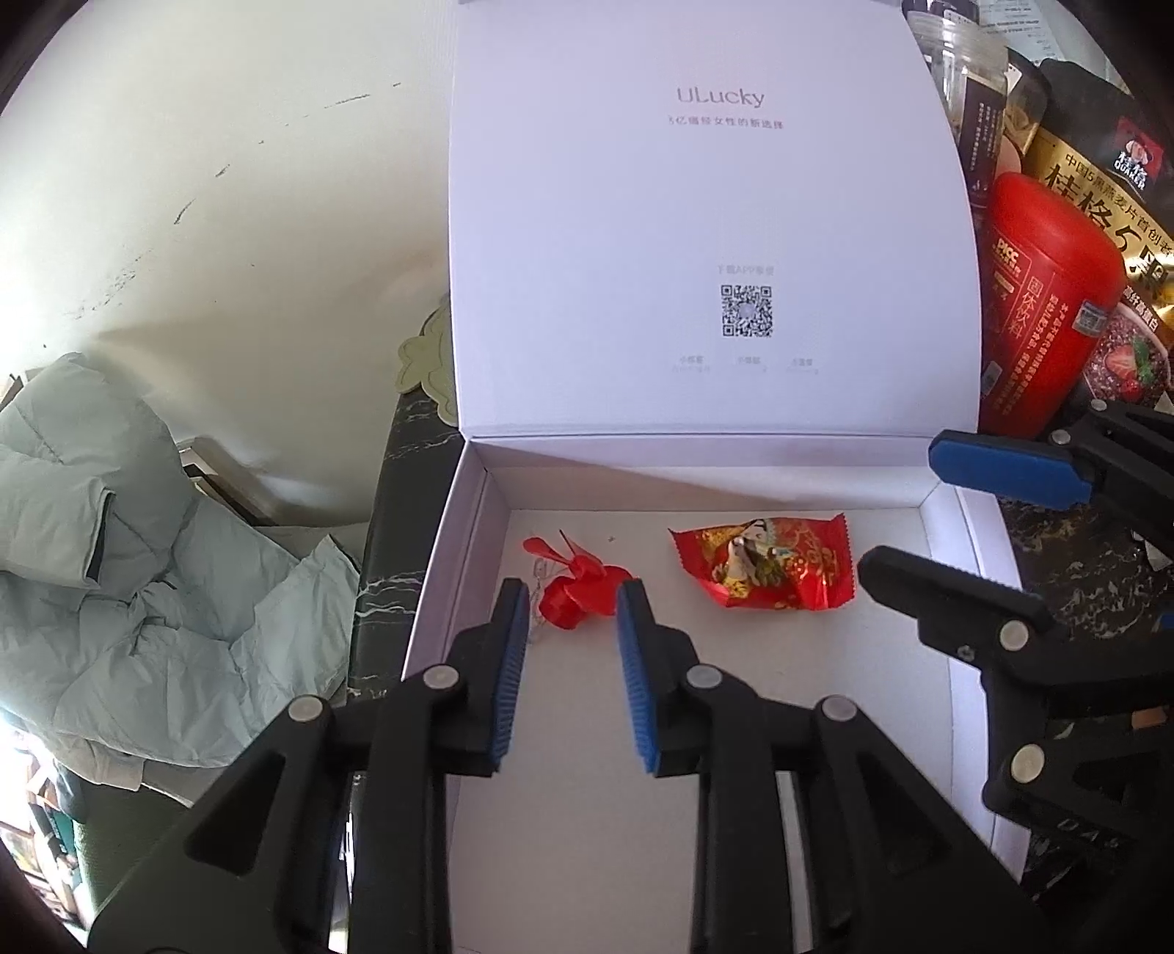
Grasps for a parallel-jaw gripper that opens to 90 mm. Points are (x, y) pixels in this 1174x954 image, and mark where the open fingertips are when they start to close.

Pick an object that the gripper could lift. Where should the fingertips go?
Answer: [[674, 605], [860, 550]]

